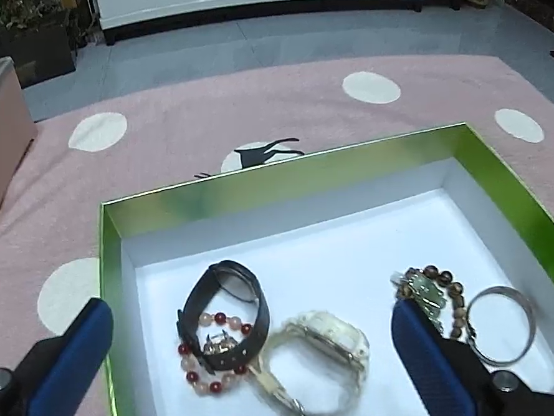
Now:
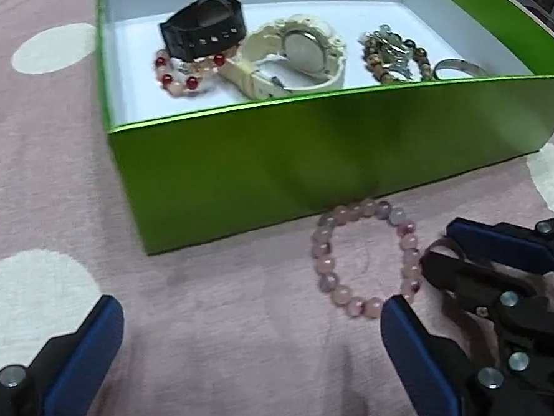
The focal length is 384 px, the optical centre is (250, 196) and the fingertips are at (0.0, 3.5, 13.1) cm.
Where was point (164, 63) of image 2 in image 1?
[188, 354]
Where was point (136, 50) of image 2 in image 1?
[159, 318]
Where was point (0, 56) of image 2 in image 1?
[21, 298]
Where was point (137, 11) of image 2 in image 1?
[156, 257]
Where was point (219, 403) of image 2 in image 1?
out of view
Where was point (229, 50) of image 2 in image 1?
[250, 360]
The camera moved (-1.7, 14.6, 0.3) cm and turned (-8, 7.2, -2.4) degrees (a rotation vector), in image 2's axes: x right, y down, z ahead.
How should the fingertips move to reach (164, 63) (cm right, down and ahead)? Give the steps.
Same point in image 1: (188, 354)
Lens distortion: too large to triangulate
Depth by eye ≈ 22.5 cm
Right of the camera ≈ -5.3 cm
Down from the camera ≈ -8.3 cm
Offset = (right, down, depth) - fingertips = (-5.3, -8.3, 22.5) - (0.0, 3.5, 13.1) = (-5.3, -11.8, 9.4) cm
Between the fingers? no
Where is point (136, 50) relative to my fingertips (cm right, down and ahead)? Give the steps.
Same point in image 1: (159, 318)
Lens distortion: too large to triangulate
Depth by eye ≈ 24.1 cm
Right of the camera ≈ -7.8 cm
Down from the camera ≈ -10.0 cm
Offset = (right, down, depth) - fingertips = (-7.8, -10.0, 24.1) - (0.0, 3.5, 13.1) = (-7.8, -13.5, 11.0) cm
Between the fingers? no
